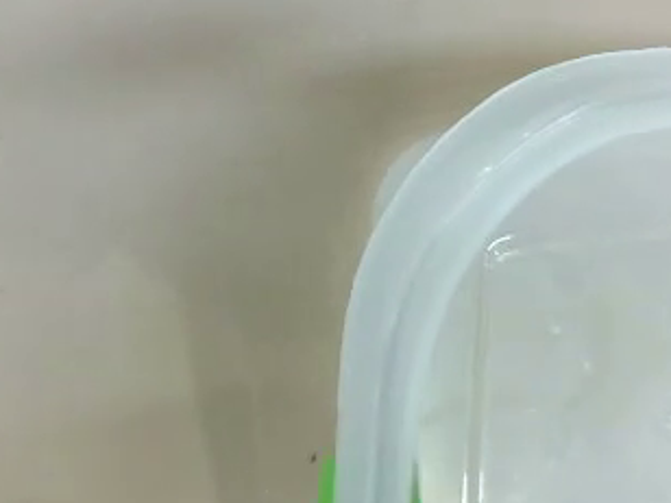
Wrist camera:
The camera sees the spot at x=663, y=25 at a depth of 183 millimetres.
The camera sees the spot at x=157, y=107 at a depth of 167 millimetres.
The camera sees the spot at x=358, y=116 at a depth of 176 millimetres.
